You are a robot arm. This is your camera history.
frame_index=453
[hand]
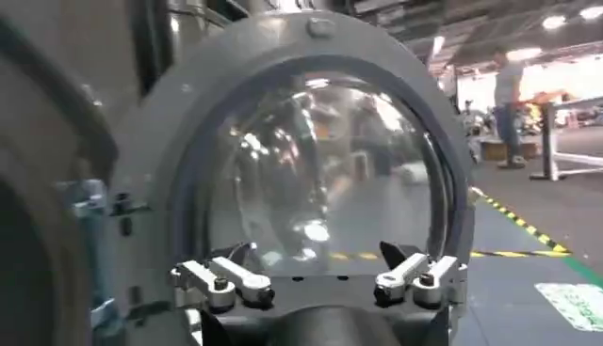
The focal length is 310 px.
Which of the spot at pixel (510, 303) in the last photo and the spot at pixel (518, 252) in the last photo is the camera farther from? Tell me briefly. The farther one is the spot at pixel (518, 252) in the last photo.
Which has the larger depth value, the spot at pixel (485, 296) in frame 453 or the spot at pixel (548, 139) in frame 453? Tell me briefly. The spot at pixel (548, 139) in frame 453 is deeper.
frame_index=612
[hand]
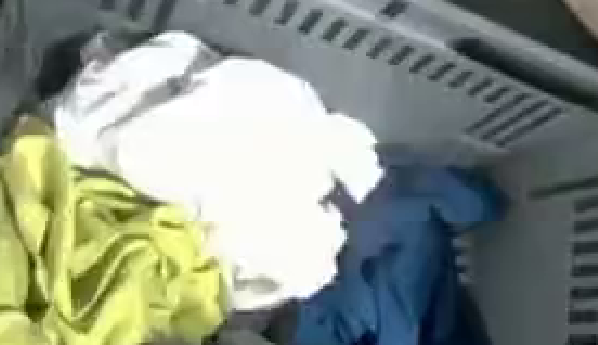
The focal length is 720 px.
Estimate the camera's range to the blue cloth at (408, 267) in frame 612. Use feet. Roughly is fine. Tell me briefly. 2 feet or so.
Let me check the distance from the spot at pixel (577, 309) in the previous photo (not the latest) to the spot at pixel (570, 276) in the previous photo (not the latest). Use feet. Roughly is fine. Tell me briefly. Roughly 1 foot.
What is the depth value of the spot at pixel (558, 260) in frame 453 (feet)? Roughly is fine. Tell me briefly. Estimated at 5 feet.
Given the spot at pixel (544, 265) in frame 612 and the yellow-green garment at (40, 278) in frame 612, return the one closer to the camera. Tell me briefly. the yellow-green garment at (40, 278) in frame 612
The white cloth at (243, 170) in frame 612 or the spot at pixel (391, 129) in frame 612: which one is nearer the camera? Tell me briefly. The white cloth at (243, 170) in frame 612 is closer.
